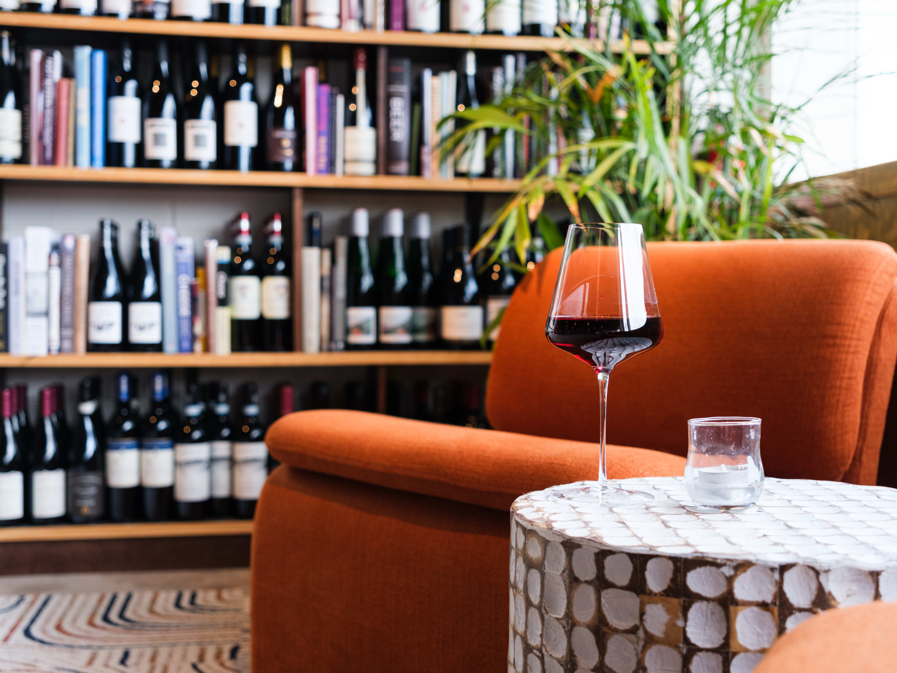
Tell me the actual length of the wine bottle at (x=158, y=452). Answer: 0.30 metres.
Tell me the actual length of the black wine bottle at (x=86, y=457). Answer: 0.29 metres.
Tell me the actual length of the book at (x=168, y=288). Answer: 0.25 metres.
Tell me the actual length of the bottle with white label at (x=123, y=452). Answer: 0.30 metres.
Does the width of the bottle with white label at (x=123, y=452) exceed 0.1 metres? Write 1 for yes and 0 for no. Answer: 0
